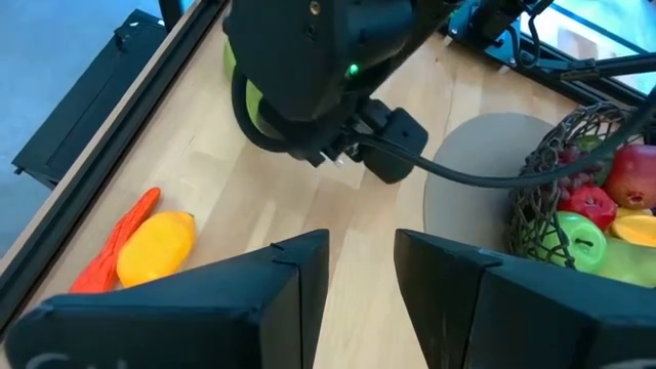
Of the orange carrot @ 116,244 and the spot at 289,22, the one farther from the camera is the orange carrot @ 116,244.
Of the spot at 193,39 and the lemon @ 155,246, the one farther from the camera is the spot at 193,39.
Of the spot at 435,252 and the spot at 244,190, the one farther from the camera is the spot at 244,190.
